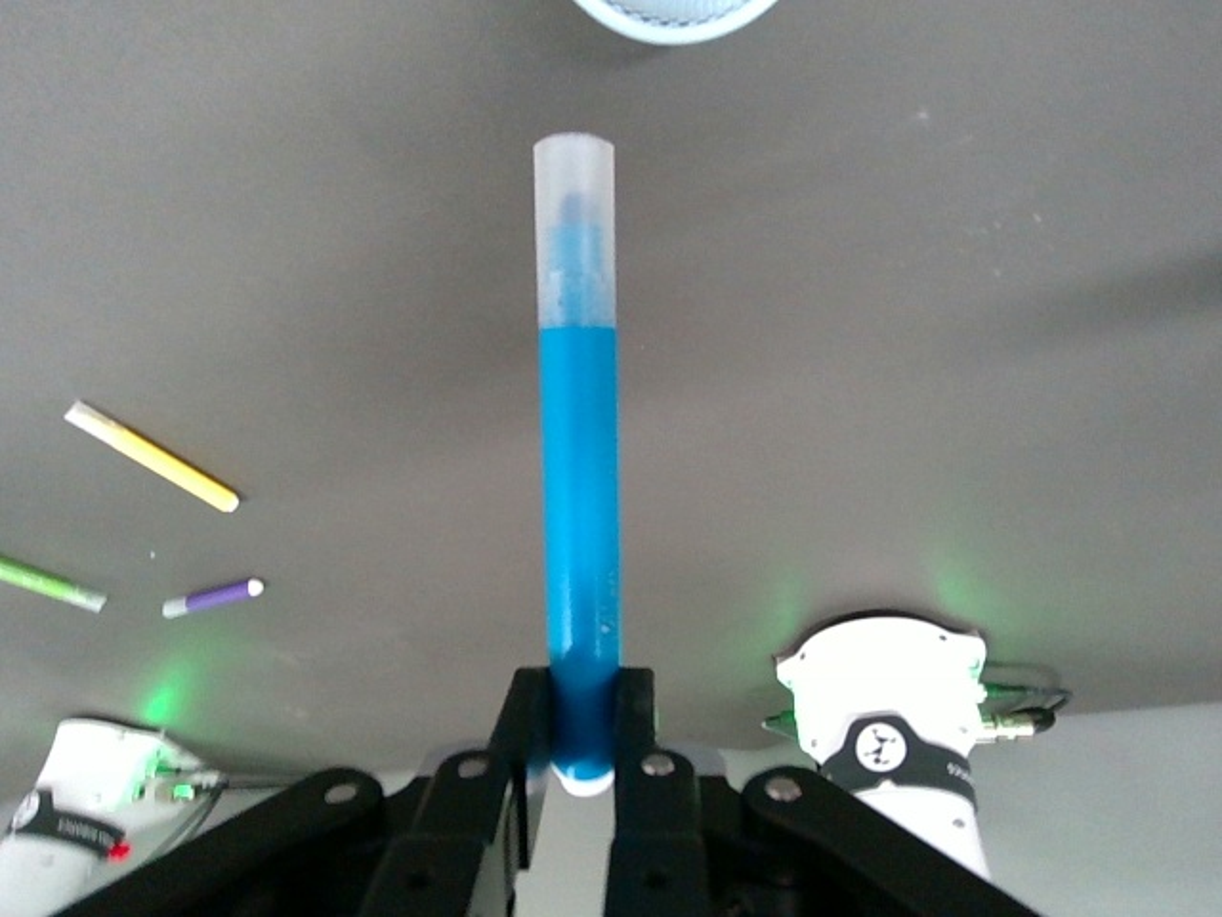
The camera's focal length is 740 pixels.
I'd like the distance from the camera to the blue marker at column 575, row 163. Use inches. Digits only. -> 5.1
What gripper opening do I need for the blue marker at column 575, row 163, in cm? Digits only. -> 1.4
